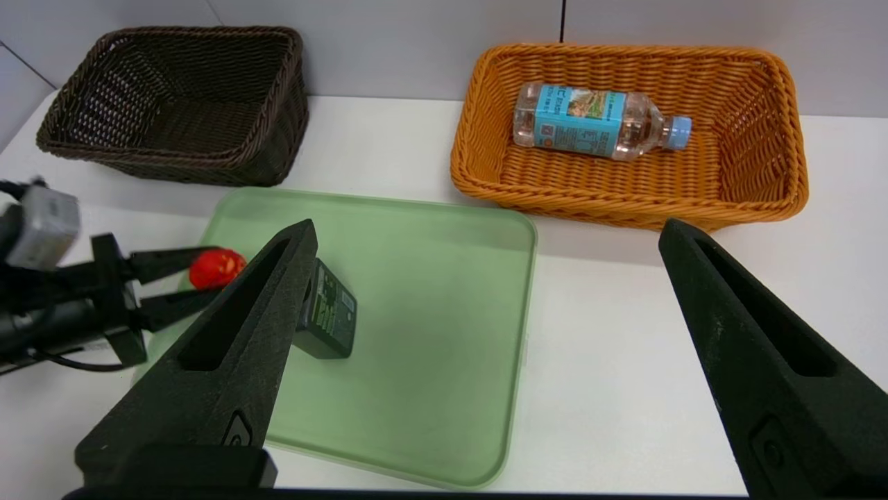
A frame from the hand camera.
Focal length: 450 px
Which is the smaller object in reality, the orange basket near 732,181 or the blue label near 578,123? the blue label
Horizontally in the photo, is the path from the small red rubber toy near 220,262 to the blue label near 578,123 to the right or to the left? right
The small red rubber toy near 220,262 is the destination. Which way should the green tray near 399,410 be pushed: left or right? left
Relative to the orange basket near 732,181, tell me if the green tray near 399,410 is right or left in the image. left
